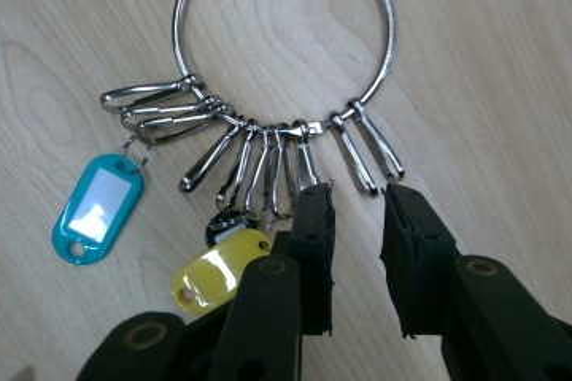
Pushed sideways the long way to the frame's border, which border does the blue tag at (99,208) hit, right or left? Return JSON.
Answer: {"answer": "right"}
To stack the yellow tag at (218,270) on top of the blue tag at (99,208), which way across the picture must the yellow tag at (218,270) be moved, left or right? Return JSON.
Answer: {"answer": "left"}
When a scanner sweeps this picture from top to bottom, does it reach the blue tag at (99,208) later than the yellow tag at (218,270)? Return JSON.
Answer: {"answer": "no"}
